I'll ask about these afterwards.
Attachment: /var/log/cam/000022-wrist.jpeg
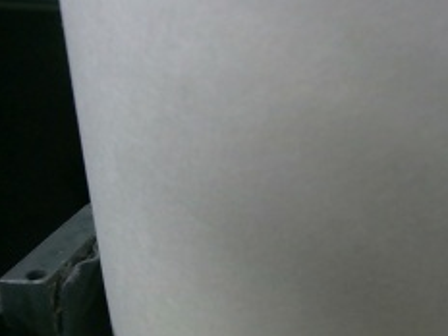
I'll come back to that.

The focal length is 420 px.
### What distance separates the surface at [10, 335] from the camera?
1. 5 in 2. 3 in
2

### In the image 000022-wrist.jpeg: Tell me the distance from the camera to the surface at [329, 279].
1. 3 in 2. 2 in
2

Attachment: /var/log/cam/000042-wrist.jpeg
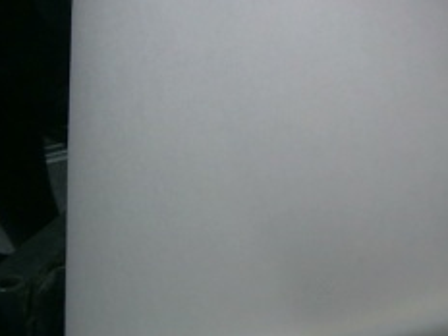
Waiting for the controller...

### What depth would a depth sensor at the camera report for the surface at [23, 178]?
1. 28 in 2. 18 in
2

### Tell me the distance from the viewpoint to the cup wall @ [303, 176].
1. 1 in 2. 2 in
2

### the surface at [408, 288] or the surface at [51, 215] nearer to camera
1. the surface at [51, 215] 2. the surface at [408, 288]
2

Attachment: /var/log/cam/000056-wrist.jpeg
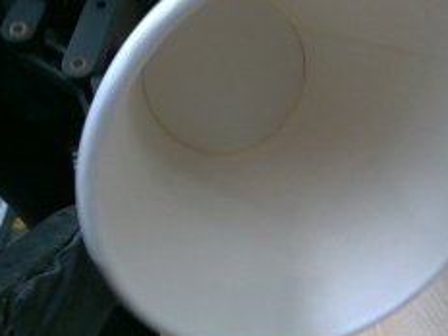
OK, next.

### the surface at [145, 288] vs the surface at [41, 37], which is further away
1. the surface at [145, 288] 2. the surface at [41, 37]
2

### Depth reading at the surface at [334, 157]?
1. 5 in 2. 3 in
1

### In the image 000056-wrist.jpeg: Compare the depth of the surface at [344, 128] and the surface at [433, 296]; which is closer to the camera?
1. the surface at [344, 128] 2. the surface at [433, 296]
1

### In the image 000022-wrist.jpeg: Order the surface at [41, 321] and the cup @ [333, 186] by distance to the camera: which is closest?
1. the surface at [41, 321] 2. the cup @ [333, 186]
2

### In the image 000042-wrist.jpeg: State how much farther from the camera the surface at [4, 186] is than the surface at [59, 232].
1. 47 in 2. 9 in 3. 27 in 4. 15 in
4

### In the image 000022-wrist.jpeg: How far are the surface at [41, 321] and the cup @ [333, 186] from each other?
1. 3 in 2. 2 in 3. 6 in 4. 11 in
2

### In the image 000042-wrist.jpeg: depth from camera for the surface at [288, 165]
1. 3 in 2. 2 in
2

